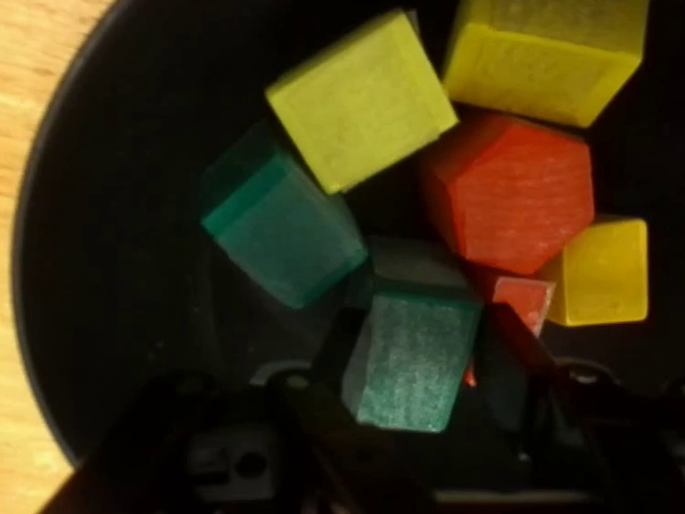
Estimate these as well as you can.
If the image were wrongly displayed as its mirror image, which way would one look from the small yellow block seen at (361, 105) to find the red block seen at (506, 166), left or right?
left
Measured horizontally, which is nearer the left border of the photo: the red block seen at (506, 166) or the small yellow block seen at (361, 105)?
the small yellow block
